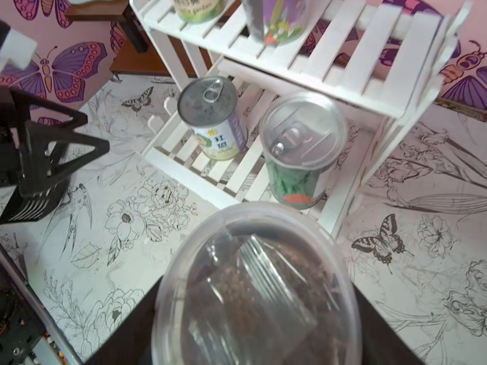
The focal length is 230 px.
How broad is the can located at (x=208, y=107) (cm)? 6.2 cm
